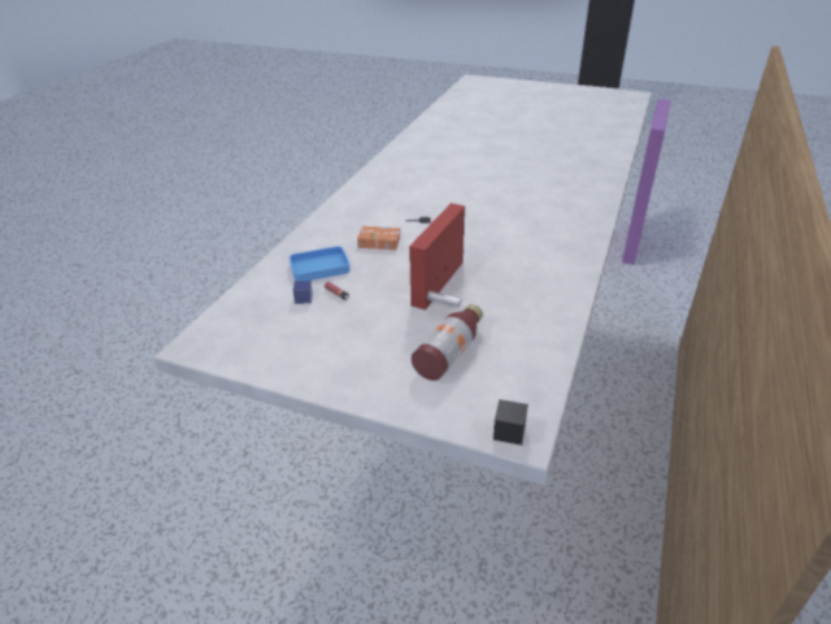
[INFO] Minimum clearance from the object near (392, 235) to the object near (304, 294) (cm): 16.0
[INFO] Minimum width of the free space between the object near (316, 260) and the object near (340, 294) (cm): 3.0
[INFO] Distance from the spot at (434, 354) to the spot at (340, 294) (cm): 25.0
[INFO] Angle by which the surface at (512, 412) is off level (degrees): 0
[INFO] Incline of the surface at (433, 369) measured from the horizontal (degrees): 90
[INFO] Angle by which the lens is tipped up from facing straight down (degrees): 53
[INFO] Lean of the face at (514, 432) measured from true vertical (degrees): 0
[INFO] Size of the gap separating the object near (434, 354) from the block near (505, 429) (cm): 9.3
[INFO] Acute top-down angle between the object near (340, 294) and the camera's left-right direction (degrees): 44
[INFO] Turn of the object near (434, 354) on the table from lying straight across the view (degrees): 58
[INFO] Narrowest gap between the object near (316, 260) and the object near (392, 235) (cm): 3.4
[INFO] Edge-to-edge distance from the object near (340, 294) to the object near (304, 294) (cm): 2.1
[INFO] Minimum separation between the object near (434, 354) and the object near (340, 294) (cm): 18.5
